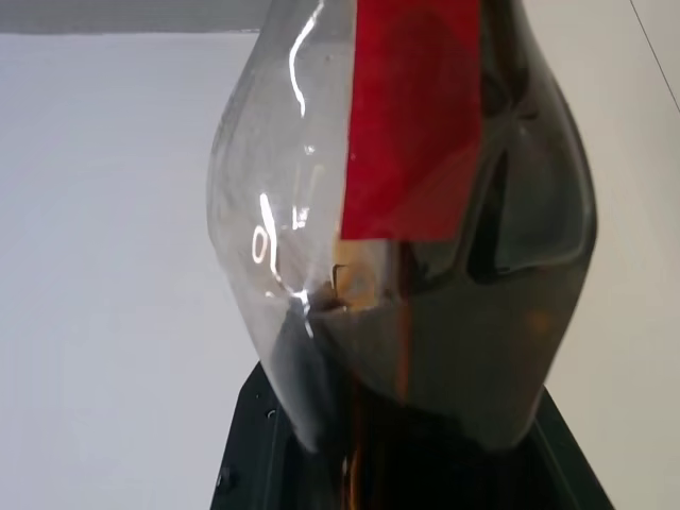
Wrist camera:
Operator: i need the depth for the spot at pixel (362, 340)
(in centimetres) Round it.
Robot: 6 centimeters
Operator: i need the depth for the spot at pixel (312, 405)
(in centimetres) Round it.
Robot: 6 centimeters
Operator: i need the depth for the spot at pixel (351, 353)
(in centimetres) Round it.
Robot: 6 centimeters
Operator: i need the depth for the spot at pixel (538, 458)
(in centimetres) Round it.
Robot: 7 centimeters
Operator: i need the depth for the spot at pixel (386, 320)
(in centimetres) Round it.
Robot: 7 centimeters
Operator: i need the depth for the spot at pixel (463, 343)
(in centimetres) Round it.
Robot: 7 centimeters
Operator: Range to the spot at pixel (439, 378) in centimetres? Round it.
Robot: 7 centimeters
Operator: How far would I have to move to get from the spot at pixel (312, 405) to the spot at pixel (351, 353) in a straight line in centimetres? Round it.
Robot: 1 centimeter
